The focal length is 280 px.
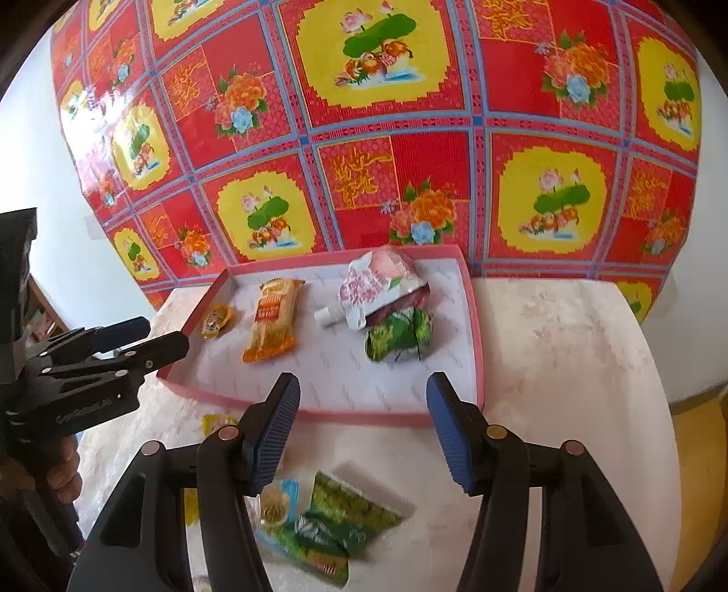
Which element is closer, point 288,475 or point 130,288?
point 288,475

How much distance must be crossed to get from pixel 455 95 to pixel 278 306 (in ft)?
0.786

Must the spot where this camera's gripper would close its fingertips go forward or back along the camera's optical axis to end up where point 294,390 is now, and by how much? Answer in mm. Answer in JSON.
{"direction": "back", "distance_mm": 22}

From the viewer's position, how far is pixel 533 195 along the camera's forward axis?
20.0cm

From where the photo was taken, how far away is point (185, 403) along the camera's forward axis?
21.7cm

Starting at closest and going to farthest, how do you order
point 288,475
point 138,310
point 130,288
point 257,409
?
point 257,409 → point 288,475 → point 130,288 → point 138,310

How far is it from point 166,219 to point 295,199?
198mm

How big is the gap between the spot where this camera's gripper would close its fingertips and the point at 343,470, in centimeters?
7.9

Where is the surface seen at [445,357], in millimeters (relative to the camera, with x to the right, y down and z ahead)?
(62, 40, 208)

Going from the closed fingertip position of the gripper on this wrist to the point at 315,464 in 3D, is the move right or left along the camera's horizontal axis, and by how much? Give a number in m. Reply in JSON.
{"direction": "left", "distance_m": 0.034}

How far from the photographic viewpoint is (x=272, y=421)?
81mm

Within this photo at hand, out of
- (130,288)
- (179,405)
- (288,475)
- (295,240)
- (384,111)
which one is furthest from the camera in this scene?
(130,288)

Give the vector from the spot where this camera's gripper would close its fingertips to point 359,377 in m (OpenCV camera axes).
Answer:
(-0.006, 0.019, 0.082)

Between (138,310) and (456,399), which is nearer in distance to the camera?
(456,399)

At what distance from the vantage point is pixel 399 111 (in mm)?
180

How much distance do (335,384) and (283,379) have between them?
110 millimetres

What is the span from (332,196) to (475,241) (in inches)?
5.62

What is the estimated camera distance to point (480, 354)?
0.172 meters

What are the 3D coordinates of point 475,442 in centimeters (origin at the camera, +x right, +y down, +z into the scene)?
(3.2, 3.9, 6.9)

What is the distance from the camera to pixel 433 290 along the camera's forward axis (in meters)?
0.262

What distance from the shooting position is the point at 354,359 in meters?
0.223

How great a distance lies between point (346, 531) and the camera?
10.8 centimetres

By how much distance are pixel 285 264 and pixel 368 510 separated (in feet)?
0.849

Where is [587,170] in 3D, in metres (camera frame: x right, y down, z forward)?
(0.195, -0.118, 0.165)

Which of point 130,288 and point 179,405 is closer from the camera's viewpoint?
point 179,405

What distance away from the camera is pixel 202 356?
10.11 inches

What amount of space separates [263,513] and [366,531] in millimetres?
62
